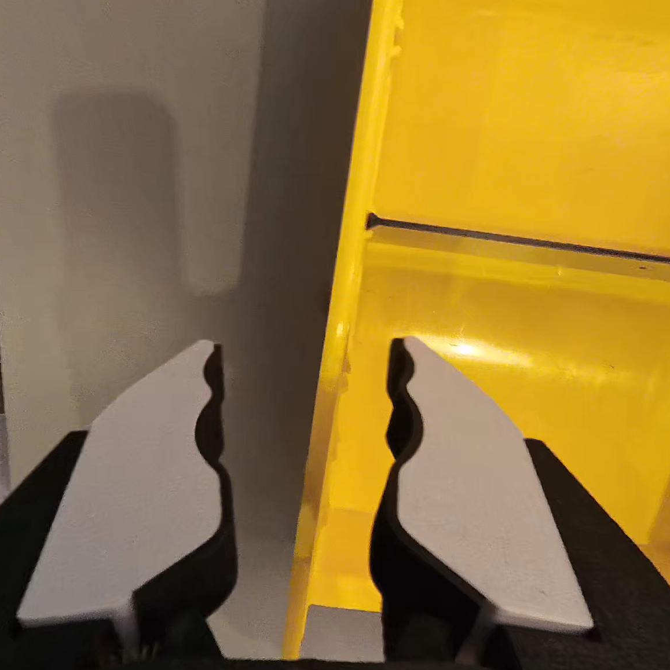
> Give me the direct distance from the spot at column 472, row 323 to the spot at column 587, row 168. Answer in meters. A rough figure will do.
0.08
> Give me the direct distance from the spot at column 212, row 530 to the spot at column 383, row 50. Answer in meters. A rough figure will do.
0.11
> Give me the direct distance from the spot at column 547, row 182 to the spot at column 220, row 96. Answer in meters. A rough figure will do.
0.14
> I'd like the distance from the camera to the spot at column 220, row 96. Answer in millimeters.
202
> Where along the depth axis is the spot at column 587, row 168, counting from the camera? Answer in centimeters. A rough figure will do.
21
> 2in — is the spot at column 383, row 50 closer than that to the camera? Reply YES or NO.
NO
